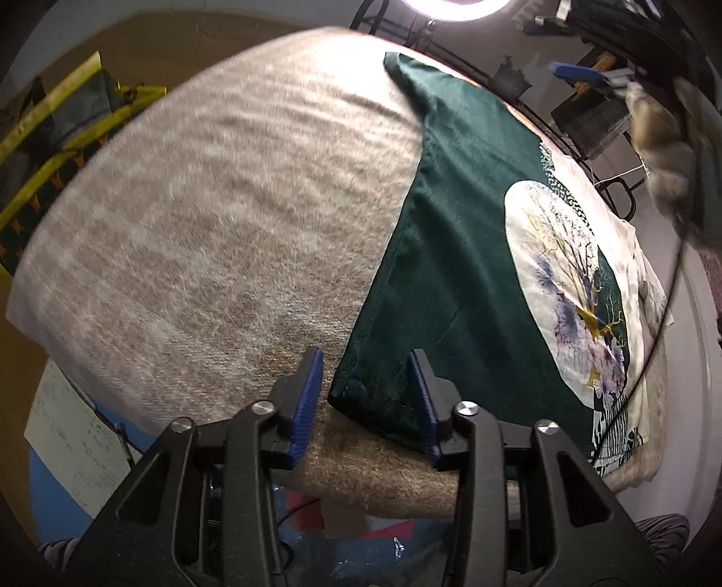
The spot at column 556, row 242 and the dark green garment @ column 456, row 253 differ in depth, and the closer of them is the dark green garment @ column 456, row 253.
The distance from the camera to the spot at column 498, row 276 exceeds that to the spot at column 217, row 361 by 76 millimetres.
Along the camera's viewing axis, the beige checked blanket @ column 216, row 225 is 133 millimetres out.
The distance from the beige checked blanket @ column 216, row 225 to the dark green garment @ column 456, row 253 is 147 millimetres.
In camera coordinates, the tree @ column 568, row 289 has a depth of 218 millimetres.
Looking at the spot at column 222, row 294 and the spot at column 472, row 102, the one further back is the spot at column 472, row 102.
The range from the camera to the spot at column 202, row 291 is 117 millimetres.
